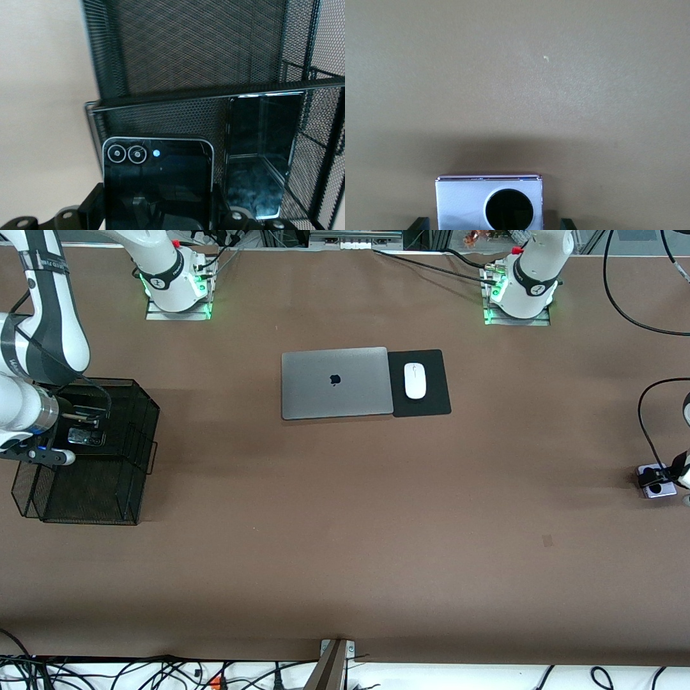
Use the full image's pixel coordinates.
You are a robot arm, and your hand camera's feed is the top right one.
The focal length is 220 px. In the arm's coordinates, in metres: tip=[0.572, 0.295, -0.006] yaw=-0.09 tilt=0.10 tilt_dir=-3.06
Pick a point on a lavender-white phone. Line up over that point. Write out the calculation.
Lavender-white phone: pixel (464, 225)
Going straight down, the gripper lands at: (495, 223)
Error right in the picture ≈ -0.018 m
Error up in the picture ≈ 0.005 m
Picture right, in the arm's axes = (cos(yaw), sin(yaw)) = (cos(-0.09), sin(-0.09)) = (0.996, -0.090)
Picture up, in the arm's axes = (-sin(yaw), cos(yaw)) = (0.090, 0.996)
Move = error right × picture right + error up × picture up = -0.018 × (0.996, -0.090) + 0.005 × (0.090, 0.996) = (-0.017, 0.007) m
New position = tip + move = (0.572, 0.295) + (-0.017, 0.007) = (0.555, 0.302) m
Length of the move = √((-0.017)² + 0.007²) = 0.018 m
Already lined up (within 0.02 m)? 0.018 < 0.02, so yes
